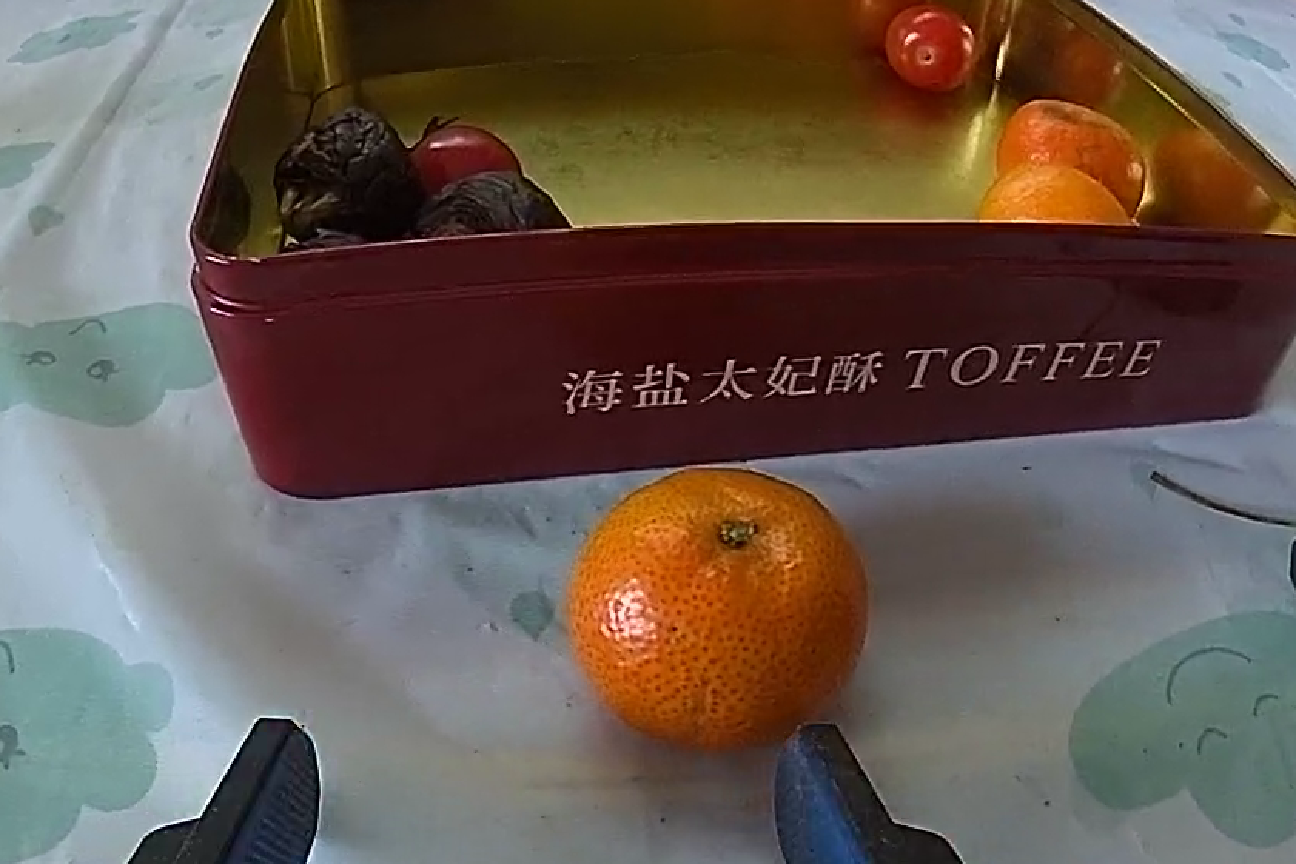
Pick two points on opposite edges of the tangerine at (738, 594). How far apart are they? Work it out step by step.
True size ≈ 4.0 cm
Endpoints: (596, 689), (839, 527)
Apparent size = sqrt((839 - 596)^2 + (689 - 527)^2) = 292 px
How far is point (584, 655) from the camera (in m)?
0.127
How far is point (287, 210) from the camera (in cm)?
19.0
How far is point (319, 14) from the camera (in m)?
0.255
